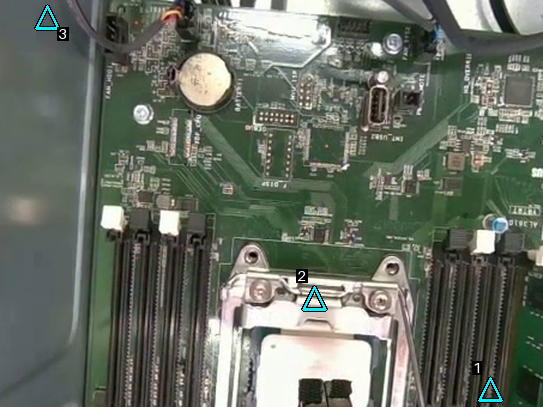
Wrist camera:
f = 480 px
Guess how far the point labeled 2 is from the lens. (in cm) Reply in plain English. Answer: The image puts the point labeled 2 at a depth of 18.2 cm.
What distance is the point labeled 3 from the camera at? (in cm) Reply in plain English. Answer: The point labeled 3 lies at roughly 15.1 cm from the camera.
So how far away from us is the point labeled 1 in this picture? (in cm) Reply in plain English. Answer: In camera coordinates, the point labeled 1 has a depth of 18.4 cm.
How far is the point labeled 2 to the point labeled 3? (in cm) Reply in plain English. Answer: The vector from the point labeled 2 to the point labeled 3 has a length of 13.1 cm.
